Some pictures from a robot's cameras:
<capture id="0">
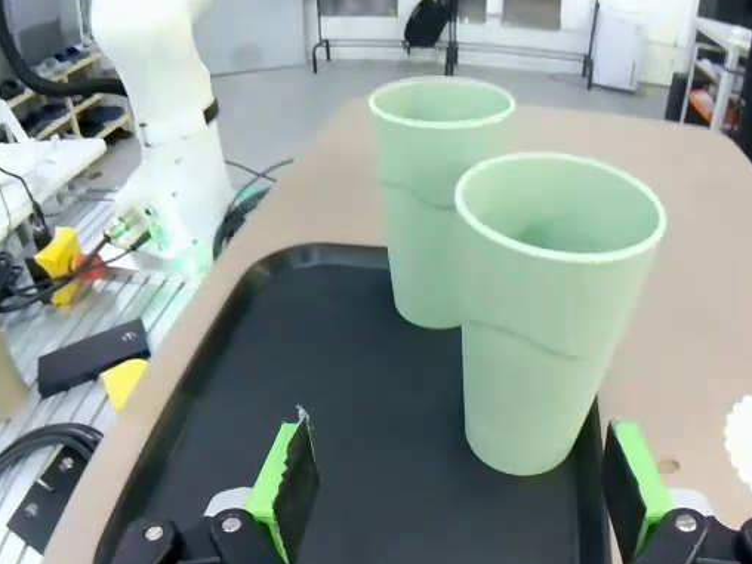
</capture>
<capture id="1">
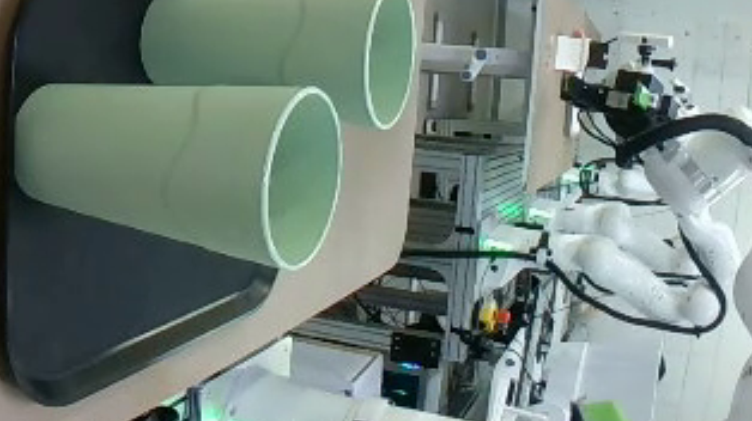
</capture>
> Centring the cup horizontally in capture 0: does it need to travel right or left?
left
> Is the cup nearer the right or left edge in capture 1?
left
